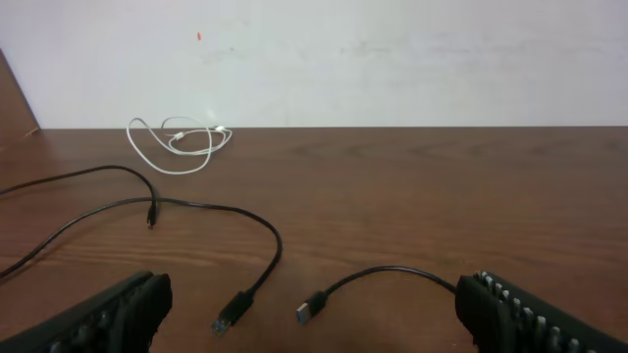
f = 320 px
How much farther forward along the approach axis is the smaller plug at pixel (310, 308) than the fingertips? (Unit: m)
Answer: 0.121 meters more.
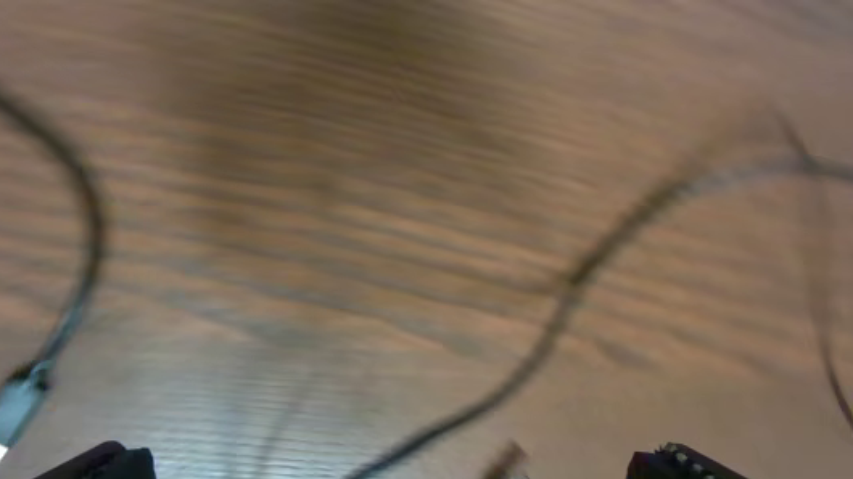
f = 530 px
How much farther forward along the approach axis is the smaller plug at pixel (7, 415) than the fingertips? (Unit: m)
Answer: 0.091 meters more.
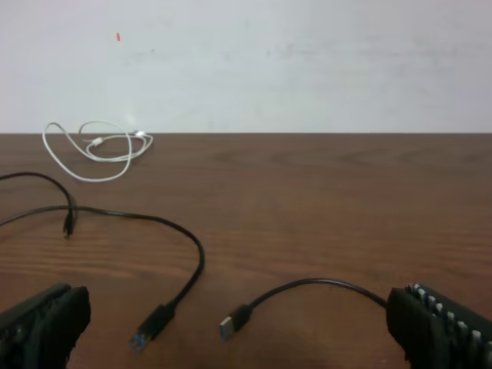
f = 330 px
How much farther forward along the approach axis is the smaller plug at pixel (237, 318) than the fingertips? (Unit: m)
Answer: 0.125 meters more.
